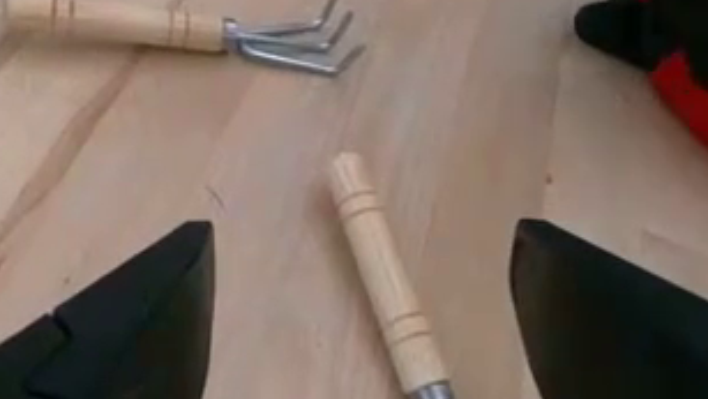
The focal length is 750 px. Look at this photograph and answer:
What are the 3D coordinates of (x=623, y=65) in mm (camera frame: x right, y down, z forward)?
(145, -73, 412)

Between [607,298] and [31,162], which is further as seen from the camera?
[31,162]

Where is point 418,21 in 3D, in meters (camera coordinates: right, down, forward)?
(0.033, -0.092, 0.383)

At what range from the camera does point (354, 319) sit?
10.98 inches

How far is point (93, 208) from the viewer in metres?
0.269

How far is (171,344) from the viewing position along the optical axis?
0.269ft

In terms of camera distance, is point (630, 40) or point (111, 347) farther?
point (630, 40)

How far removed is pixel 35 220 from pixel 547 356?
212 millimetres

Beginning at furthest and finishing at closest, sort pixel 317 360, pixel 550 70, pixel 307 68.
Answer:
pixel 550 70 → pixel 307 68 → pixel 317 360

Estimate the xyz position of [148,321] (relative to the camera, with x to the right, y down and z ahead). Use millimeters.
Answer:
(-21, 12, 74)

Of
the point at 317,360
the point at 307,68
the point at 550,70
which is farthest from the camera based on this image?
the point at 550,70

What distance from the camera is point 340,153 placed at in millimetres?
292

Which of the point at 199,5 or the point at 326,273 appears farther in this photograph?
the point at 199,5

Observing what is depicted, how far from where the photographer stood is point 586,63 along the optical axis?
0.404m

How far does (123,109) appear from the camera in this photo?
29.7 cm

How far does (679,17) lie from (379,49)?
0.464 ft

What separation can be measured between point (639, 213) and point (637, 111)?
0.218 feet

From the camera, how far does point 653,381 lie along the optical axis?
7.6 centimetres

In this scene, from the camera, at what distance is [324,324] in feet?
0.899

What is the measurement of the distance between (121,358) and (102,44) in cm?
27.3

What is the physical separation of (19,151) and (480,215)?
7.43 inches

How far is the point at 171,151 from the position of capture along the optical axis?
293mm

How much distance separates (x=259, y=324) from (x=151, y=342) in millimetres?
193
